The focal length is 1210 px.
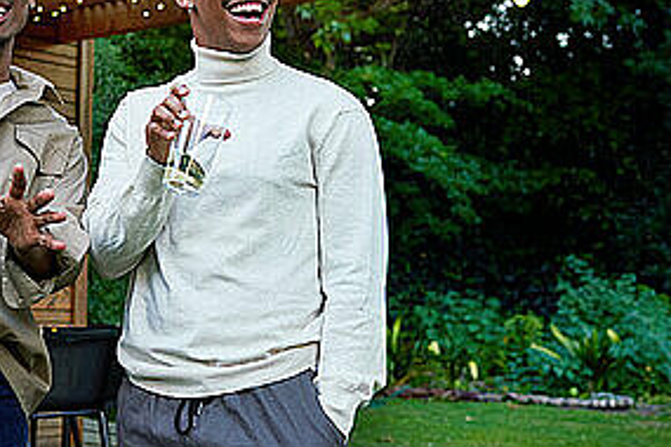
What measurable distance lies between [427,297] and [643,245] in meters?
2.31

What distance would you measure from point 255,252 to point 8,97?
0.48 metres

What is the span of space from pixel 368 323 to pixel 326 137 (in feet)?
1.04

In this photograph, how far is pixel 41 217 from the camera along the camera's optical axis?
5.62 ft

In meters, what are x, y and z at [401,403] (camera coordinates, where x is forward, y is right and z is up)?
(10.63, 0.55, -1.54)

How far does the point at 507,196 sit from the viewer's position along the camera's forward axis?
44.9 feet

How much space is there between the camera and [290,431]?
1921 millimetres

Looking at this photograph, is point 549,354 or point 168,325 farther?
point 549,354

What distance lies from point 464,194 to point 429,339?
169 cm

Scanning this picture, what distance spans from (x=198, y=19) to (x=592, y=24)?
39.8 feet

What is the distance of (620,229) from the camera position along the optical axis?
13.4 m

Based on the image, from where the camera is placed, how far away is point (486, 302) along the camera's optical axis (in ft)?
43.6

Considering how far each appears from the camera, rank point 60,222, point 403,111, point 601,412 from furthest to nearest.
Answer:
point 403,111
point 601,412
point 60,222

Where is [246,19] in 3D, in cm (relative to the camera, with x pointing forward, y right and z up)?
(203, -15, 34)

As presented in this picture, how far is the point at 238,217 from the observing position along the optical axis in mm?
1969

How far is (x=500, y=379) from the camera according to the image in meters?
11.7

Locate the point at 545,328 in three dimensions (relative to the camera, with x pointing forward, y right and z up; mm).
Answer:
(12789, 2118, -1064)

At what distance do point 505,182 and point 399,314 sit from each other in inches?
73.2

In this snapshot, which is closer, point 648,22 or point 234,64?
point 234,64

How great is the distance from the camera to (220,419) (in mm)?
1920

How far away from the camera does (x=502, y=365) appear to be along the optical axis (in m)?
11.8

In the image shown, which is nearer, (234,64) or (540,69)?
(234,64)

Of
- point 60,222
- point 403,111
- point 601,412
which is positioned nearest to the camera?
point 60,222
